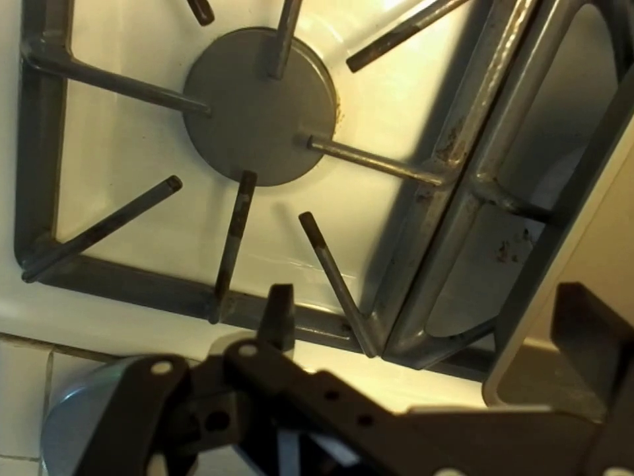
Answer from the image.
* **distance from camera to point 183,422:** 10.7 cm.
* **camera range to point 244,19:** 24.6 cm.
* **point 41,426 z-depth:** 34.0 cm.
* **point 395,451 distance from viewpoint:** 7.4 cm.
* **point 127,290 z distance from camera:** 29.8 cm.
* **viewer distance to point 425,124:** 27.6 cm.
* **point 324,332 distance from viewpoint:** 31.7 cm.
